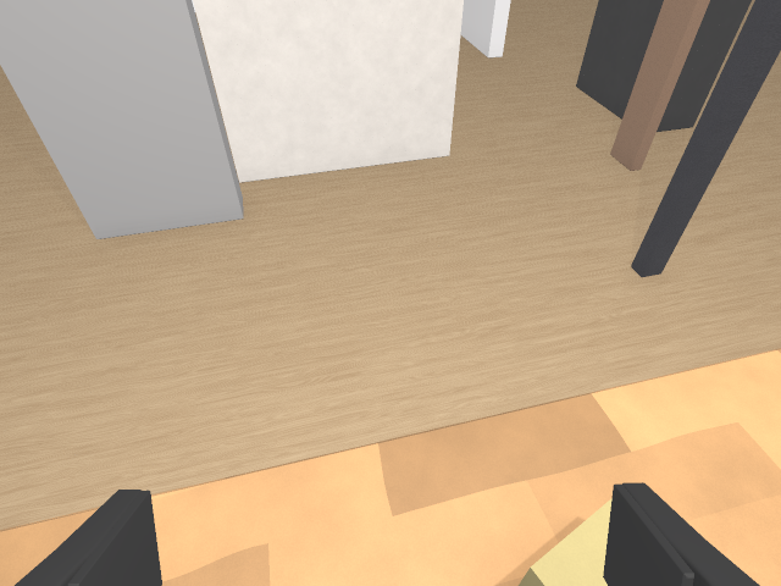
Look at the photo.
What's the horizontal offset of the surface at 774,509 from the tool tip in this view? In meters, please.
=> 0.197 to the right
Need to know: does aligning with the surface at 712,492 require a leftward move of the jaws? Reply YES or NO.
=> NO
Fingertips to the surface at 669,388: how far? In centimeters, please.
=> 25.5
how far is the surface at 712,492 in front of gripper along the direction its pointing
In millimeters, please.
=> 124
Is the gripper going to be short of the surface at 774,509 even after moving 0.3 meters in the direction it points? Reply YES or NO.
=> NO
